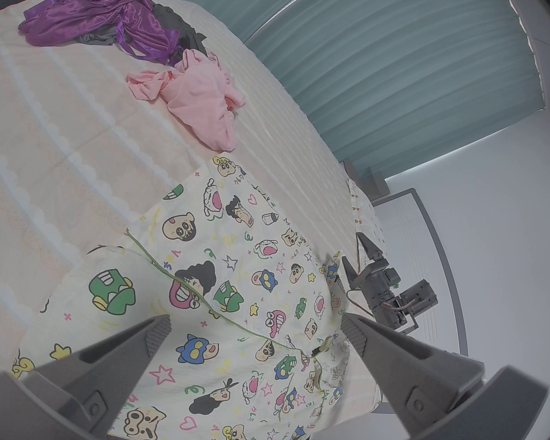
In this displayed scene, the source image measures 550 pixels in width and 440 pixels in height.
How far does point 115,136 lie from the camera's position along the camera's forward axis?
18.0 cm

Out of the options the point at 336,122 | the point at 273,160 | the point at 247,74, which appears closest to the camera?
the point at 273,160

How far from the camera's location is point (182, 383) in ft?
0.455

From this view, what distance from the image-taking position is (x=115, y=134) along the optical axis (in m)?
0.180

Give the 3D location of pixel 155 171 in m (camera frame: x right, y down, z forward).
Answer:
(-0.164, -0.069, 0.216)

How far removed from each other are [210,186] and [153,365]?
0.824 feet

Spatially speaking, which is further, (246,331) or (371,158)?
(371,158)

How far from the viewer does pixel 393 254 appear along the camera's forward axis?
111.1cm

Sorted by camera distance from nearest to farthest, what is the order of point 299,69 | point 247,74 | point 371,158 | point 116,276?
point 116,276, point 247,74, point 299,69, point 371,158

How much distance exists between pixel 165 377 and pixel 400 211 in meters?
1.609

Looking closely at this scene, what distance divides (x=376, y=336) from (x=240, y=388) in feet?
0.771

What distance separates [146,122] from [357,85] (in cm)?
151.7

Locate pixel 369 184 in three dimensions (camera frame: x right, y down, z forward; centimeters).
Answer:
(89.8, -33.4, 162.8)

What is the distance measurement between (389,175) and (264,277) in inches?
73.60

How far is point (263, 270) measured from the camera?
1.030 feet

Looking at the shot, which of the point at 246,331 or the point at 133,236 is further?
the point at 246,331

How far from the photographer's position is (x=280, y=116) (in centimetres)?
70.3

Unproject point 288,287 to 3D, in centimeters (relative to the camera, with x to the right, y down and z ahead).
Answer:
(2.9, 13.5, 35.0)

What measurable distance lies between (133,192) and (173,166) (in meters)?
0.077

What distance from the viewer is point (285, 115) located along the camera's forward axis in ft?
2.521

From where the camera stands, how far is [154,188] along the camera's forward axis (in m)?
0.207

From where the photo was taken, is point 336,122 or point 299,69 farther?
point 336,122

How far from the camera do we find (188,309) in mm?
182
